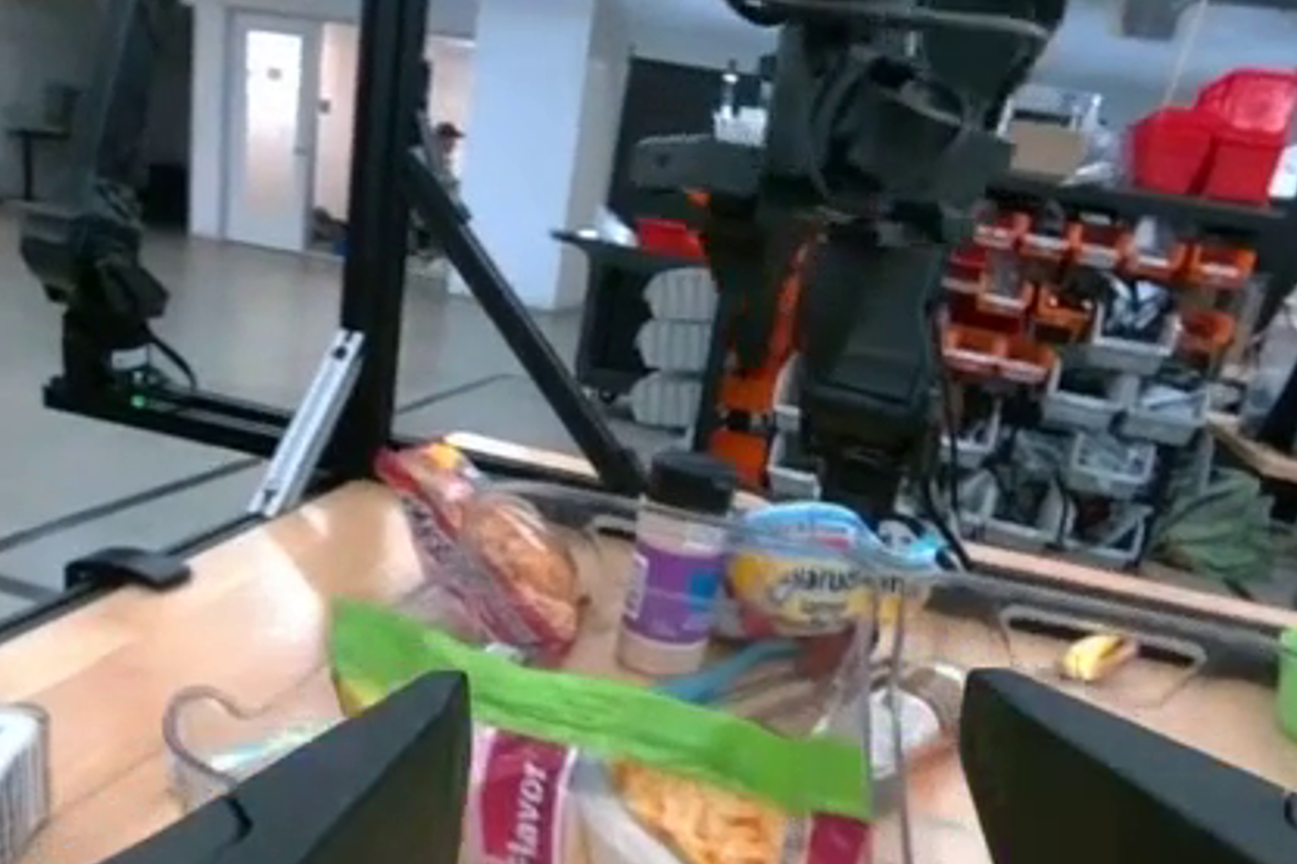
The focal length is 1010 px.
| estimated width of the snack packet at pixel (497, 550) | 2.2in. |
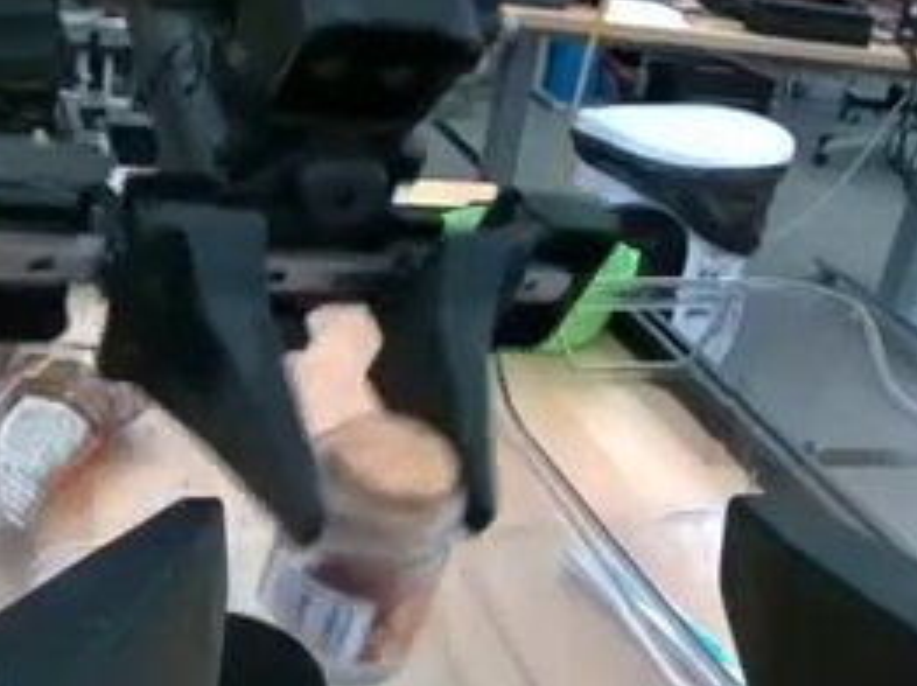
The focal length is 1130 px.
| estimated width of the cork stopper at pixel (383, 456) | 1.3in. |
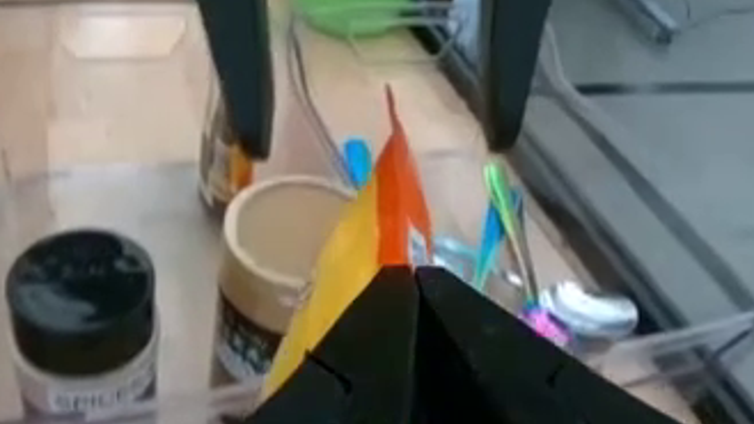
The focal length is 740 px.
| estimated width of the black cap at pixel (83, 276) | 1.6in. |
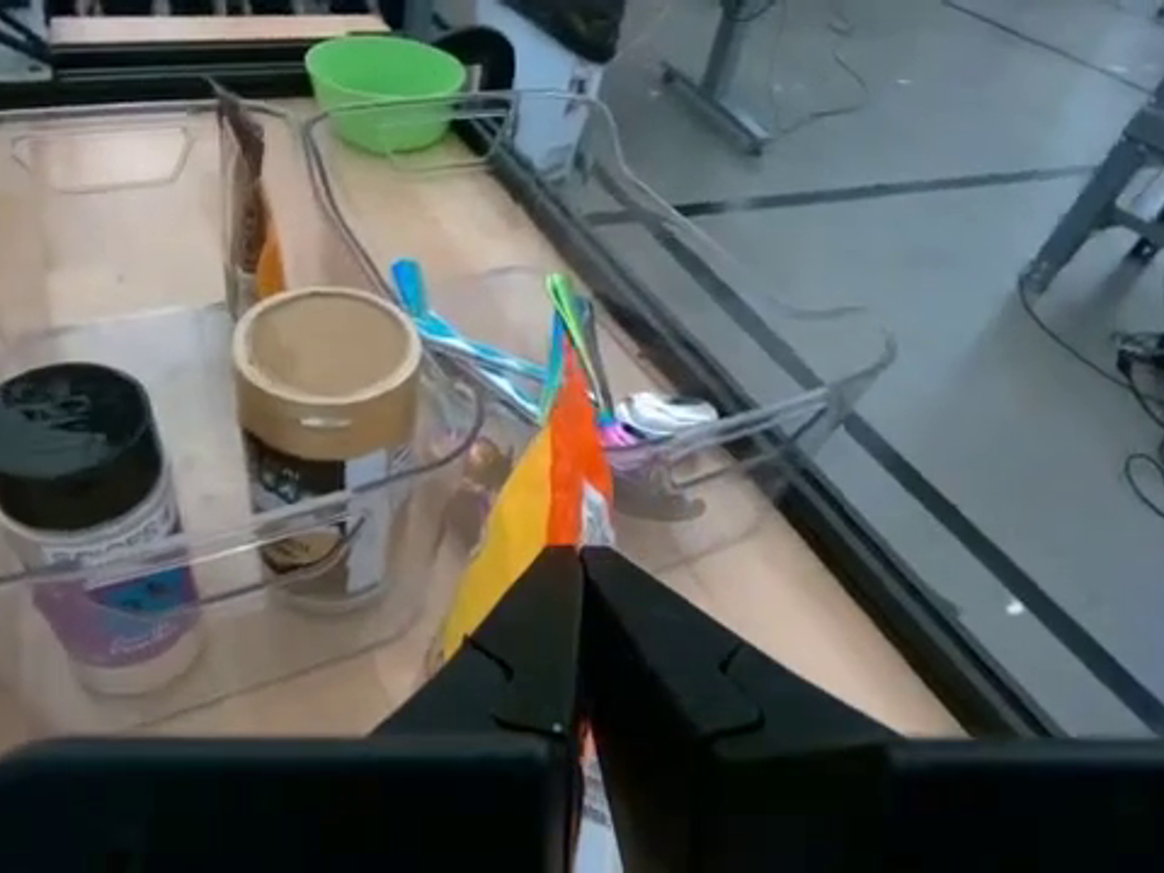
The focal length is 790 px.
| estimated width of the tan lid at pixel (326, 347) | 2.0in. |
